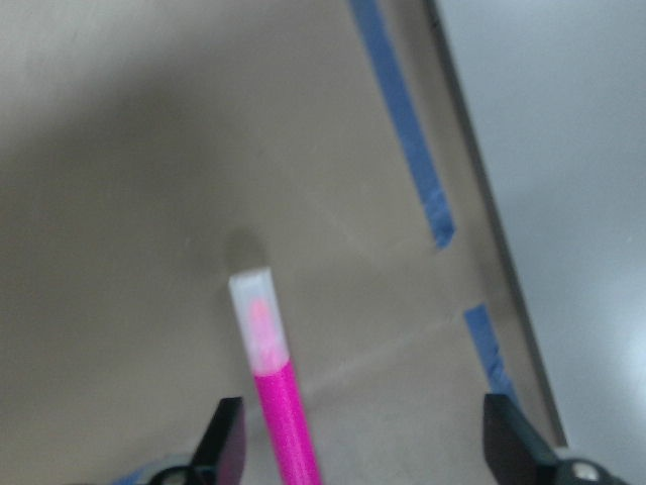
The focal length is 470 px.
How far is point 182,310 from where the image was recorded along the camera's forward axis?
0.182m

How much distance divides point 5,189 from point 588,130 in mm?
219

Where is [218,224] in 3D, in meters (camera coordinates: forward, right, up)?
(0.178, -0.041, 0.007)

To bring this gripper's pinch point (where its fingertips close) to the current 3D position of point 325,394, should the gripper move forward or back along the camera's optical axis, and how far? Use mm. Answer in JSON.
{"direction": "forward", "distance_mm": 36}

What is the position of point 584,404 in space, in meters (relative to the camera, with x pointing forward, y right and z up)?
(0.209, 0.116, -0.072)

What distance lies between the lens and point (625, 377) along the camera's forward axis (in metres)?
0.209

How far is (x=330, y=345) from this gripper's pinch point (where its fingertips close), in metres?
0.038

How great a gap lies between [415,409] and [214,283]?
0.102 metres

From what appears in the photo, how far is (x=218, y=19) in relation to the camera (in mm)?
165

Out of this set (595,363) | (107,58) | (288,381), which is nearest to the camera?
(107,58)

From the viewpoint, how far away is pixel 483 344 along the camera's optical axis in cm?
20.2

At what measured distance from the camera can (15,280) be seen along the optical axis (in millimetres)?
171

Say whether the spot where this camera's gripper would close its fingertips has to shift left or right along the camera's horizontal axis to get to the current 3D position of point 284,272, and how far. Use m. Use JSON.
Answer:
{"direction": "left", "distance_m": 0.029}

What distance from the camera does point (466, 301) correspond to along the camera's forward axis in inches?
7.78

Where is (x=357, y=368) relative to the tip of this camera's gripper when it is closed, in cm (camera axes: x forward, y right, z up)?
(3.6, 0.1, 0.5)

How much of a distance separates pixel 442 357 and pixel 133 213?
138 millimetres

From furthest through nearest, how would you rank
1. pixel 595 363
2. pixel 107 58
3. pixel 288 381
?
pixel 595 363 > pixel 288 381 > pixel 107 58

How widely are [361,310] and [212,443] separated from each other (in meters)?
0.087

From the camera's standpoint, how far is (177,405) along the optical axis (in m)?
0.189

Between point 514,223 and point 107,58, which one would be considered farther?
point 514,223

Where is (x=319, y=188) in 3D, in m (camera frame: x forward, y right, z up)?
(0.180, -0.002, 0.022)

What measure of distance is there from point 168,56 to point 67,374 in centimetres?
12.5

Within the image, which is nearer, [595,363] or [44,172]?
[44,172]

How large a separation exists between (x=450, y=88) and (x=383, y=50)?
0.098 feet

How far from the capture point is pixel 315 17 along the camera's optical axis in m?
0.169

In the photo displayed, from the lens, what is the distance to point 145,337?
182mm

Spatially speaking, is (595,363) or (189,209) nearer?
(189,209)
